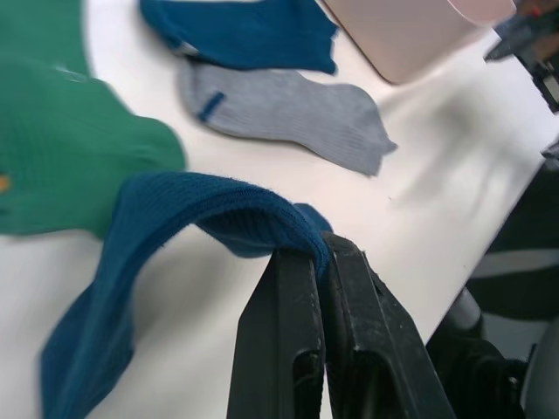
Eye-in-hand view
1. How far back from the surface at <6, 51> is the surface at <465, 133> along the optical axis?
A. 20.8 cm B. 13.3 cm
A.
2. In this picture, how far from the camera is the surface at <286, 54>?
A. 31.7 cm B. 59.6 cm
A.
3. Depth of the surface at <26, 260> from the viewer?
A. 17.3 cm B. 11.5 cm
A.
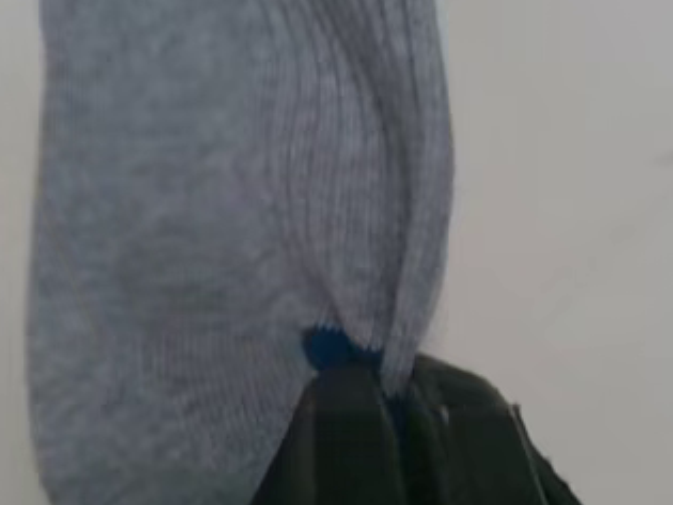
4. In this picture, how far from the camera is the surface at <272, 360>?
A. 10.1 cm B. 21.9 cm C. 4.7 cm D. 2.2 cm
A.
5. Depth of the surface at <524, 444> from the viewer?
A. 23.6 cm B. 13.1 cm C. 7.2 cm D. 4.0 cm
C.
